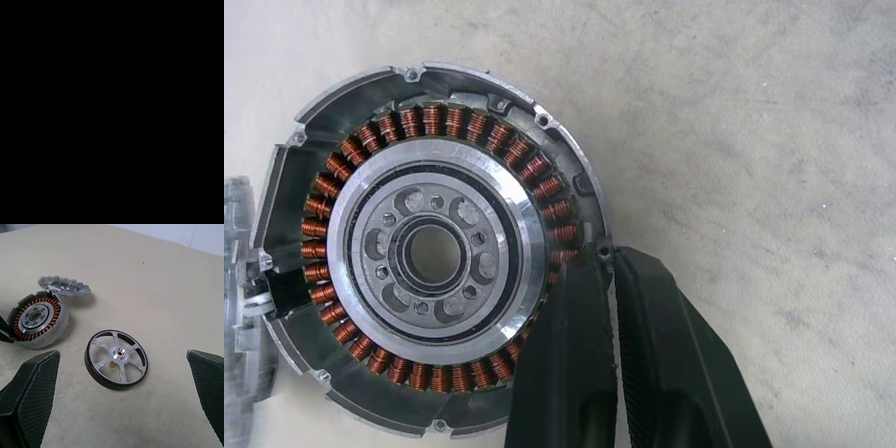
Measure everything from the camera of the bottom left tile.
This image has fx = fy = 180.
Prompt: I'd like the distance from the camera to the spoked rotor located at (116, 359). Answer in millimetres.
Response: 248 millimetres

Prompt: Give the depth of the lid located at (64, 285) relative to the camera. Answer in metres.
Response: 0.301 metres

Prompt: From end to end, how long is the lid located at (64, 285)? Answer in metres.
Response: 0.089 metres

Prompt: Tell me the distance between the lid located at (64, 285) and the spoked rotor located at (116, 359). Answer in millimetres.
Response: 149 millimetres

